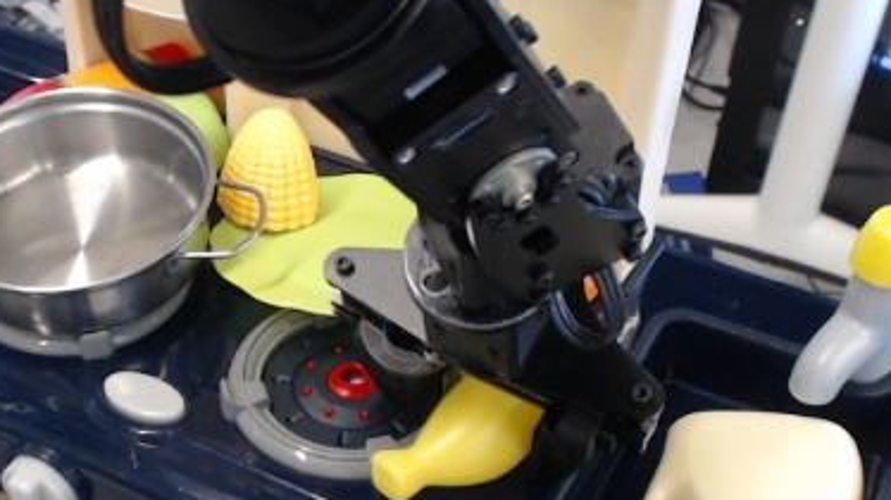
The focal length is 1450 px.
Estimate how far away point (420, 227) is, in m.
0.367
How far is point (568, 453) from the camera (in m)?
0.409
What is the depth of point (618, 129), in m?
0.333
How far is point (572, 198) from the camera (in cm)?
30.6
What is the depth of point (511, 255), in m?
0.315
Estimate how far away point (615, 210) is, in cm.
32.6
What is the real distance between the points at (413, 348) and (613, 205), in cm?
10.8
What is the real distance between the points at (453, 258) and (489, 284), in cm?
1.1
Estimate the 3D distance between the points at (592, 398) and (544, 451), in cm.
3.1
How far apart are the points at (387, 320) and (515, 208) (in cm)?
12.7
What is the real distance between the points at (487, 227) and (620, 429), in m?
0.127
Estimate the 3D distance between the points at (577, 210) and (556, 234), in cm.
2.1
